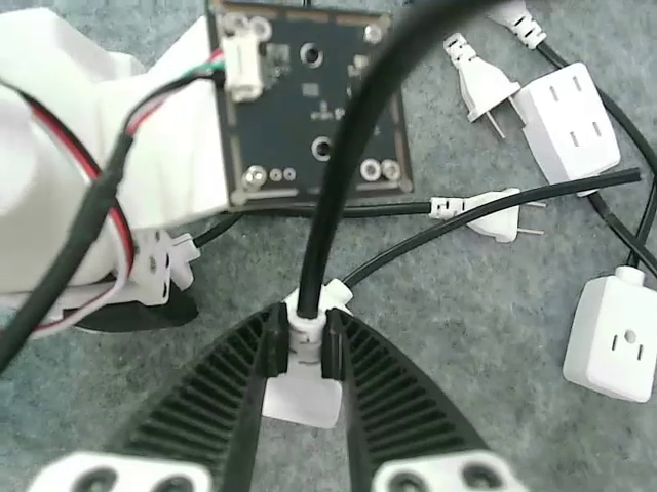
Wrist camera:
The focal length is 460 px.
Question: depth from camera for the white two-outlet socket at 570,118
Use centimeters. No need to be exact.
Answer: 20 centimeters.

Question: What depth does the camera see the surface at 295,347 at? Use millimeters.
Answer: 126 millimeters.

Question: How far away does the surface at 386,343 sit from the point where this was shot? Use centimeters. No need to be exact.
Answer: 11 centimeters.

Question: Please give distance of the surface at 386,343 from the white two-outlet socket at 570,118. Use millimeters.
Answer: 149 millimeters.

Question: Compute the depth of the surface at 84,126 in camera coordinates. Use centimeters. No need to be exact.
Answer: 9 centimeters.

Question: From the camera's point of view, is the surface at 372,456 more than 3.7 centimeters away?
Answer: Yep.

